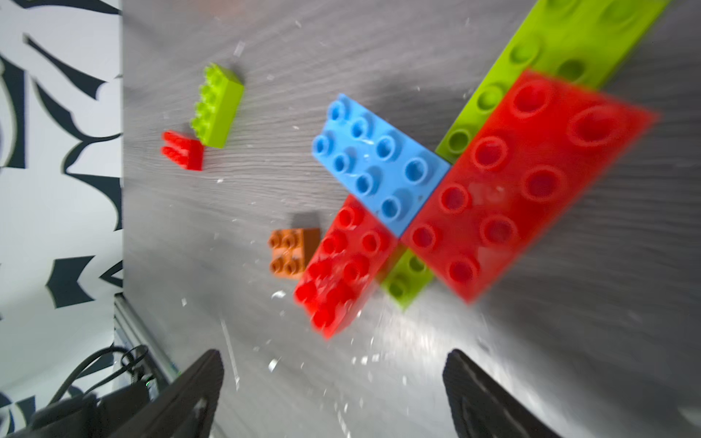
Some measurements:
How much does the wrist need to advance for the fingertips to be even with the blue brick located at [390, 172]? Approximately 0.04 m
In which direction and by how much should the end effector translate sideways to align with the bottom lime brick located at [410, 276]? 0.03 m right
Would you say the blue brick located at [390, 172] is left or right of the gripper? Right
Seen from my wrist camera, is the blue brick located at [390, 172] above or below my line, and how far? 0.06 m up
